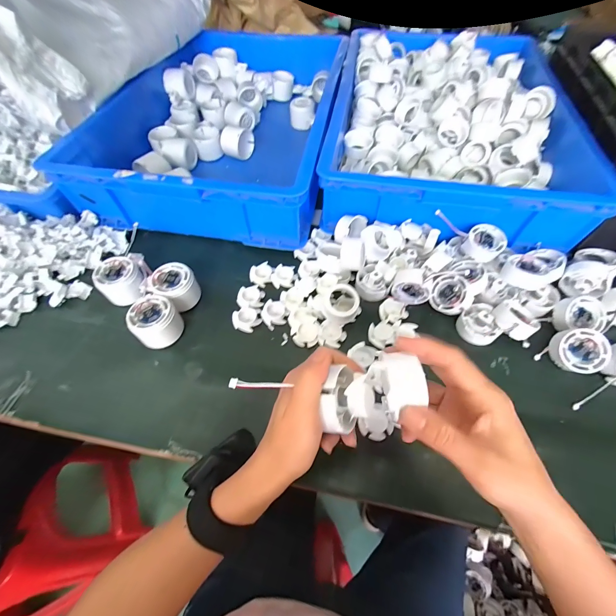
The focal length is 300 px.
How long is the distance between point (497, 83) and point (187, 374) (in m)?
0.718

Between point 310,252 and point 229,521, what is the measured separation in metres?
0.382

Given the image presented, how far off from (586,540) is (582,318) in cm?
30.7

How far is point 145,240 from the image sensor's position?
53.3 centimetres

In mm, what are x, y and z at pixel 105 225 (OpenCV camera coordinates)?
(-355, -144, 525)

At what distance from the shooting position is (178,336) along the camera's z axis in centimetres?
42.3

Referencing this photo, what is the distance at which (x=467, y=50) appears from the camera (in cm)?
64.9

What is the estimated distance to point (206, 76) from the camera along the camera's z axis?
29.31 inches

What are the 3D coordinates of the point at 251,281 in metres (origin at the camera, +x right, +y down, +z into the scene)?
(-0.090, -0.042, 0.477)

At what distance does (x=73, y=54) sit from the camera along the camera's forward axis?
1.827 ft

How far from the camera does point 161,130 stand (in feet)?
2.119

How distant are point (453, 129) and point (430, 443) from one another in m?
0.601

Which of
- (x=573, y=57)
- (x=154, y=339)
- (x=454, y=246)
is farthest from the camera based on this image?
(x=573, y=57)

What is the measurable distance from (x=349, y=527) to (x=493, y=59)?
4.310 feet

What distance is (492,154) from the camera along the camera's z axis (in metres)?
0.552

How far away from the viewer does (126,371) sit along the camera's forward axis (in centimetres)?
39.7

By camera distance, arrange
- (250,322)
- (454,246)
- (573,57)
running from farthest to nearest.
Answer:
(573,57), (454,246), (250,322)

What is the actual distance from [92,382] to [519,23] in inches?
57.00

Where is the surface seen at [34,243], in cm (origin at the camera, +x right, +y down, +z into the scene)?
(-43.6, -10.2, 47.6)

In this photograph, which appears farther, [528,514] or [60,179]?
[60,179]

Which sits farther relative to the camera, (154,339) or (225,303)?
(225,303)

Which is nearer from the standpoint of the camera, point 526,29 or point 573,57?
point 573,57

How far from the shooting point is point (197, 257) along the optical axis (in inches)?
20.19
